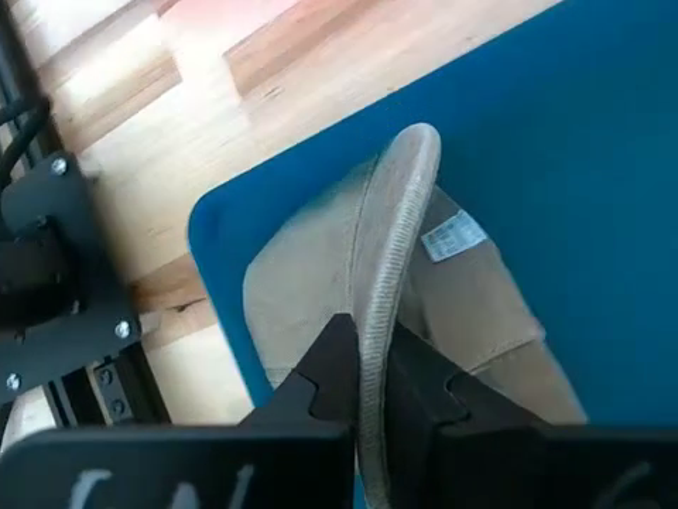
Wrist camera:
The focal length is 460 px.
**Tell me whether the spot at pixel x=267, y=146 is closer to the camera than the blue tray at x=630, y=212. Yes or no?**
No

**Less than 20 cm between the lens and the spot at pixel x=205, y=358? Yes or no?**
No

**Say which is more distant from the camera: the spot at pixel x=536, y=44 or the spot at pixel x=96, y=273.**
The spot at pixel x=96, y=273 is the more distant one.

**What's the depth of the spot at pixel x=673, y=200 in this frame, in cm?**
I'd estimate 20.1 cm.

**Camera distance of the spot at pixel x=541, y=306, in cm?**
22.1 cm, roughly.

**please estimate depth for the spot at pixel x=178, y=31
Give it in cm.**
26.6 cm or so.

